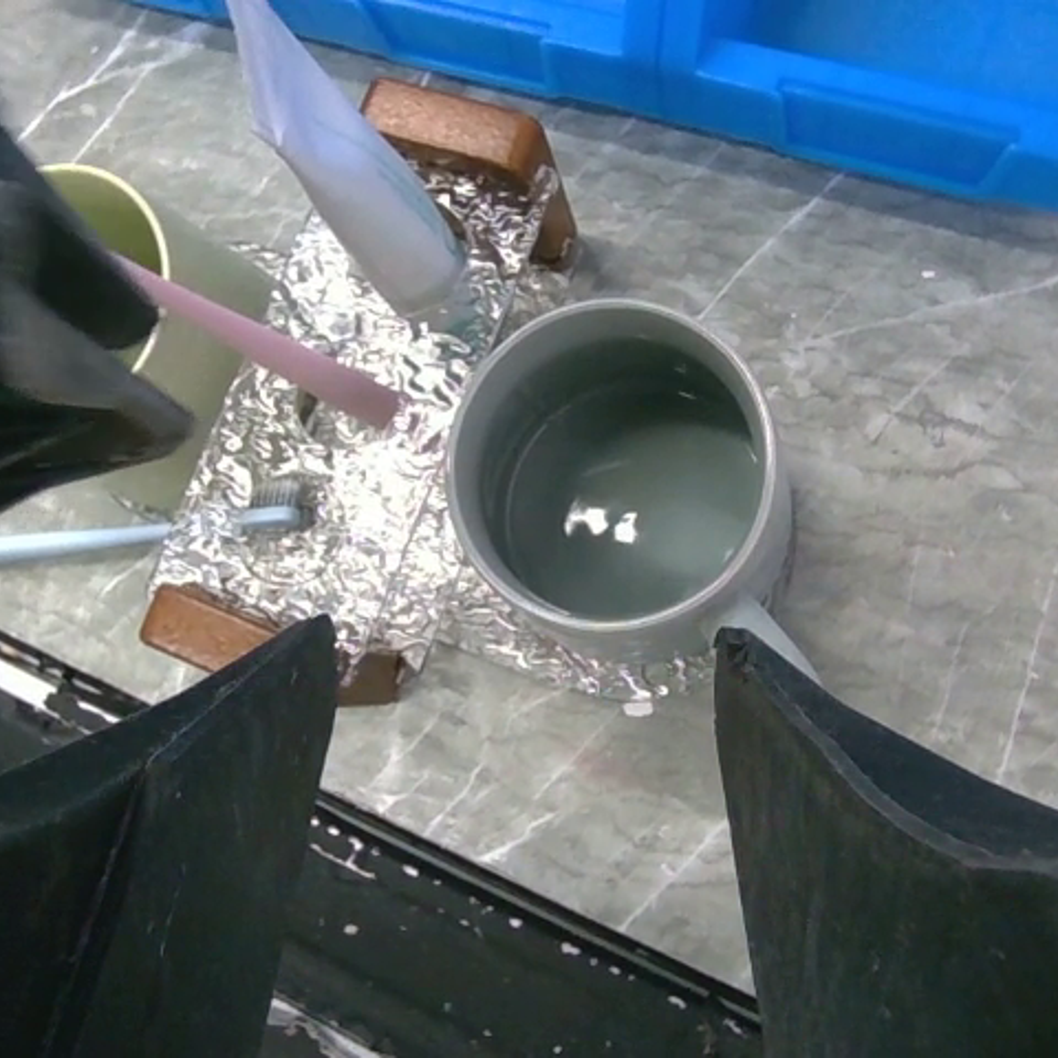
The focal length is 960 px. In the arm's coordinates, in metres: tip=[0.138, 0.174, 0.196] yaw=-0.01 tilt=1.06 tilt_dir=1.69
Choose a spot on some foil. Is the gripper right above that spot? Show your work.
Foil: pixel (371, 567)
Spot straight below the gripper: (657, 672)
Gap right in the image ≈ -0.077 m
Gap up in the image ≈ 0.029 m
Image right, in the arm's axes = (cos(yaw), sin(yaw)) = (cos(-0.01), sin(-0.01)) = (1.000, -0.010)
Image up, in the arm's axes = (-sin(yaw), cos(yaw)) = (0.010, 1.000)
Move = gap right · image right + gap up · image up = -0.077 · (1.000, -0.010) + 0.029 · (0.010, 1.000) = (-0.077, 0.030) m
Goal = tip + move = (0.138, 0.174) + (-0.077, 0.030) = (0.061, 0.204) m
Distance to move = √((-0.077)² + 0.030²) = 0.083 m
Lined up (within 0.02 m)? 0.083 ≥ 0.02, so no
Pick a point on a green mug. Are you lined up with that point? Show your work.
Green mug: pixel (184, 362)
Spot straight below the gripper: (657, 672)
Gap right in the image ≈ -0.136 m
Gap up in the image ≈ 0.093 m
Image right, in the arm's axes = (cos(yaw), sin(yaw)) = (cos(-0.01), sin(-0.01)) = (1.000, -0.010)
Image up, in the arm's axes = (-sin(yaw), cos(yaw)) = (0.010, 1.000)
Move = gap right · image right + gap up · image up = -0.136 · (1.000, -0.010) + 0.093 · (0.010, 1.000) = (-0.135, 0.094) m
Goal = tip + move = (0.138, 0.174) + (-0.135, 0.094) = (0.003, 0.268) m
Distance to move = √((-0.135)² + 0.094²) = 0.165 m
Lined up (within 0.02 m)? 0.165 ≥ 0.02, so no
